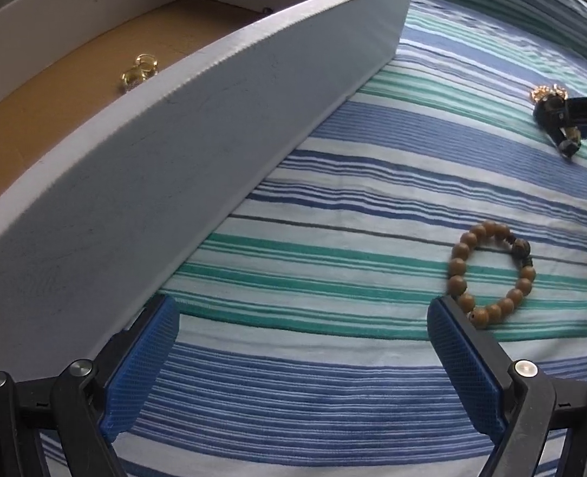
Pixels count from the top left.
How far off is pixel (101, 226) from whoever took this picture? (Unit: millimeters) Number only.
105

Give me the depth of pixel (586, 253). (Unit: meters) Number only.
0.20

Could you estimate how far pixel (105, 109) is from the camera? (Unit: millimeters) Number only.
92

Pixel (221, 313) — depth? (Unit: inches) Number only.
6

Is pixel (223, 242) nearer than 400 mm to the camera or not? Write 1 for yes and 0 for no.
1

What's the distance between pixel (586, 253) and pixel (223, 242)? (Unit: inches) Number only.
11

